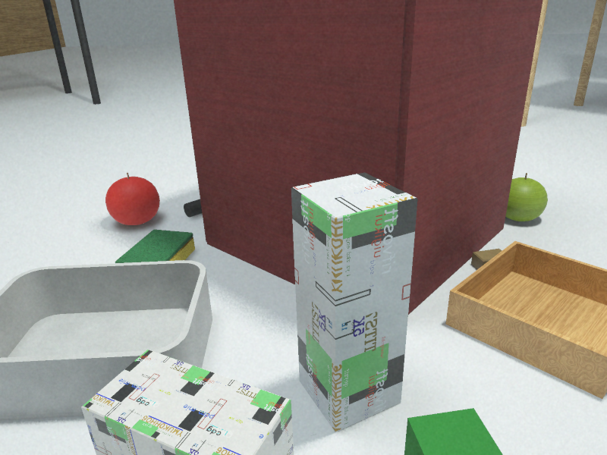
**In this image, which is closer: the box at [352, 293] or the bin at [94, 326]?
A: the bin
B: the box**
B

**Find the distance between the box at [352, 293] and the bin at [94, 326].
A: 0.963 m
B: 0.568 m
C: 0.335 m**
C

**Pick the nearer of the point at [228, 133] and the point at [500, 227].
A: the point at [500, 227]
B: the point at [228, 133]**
B

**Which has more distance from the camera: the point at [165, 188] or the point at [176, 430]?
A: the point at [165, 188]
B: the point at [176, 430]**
A

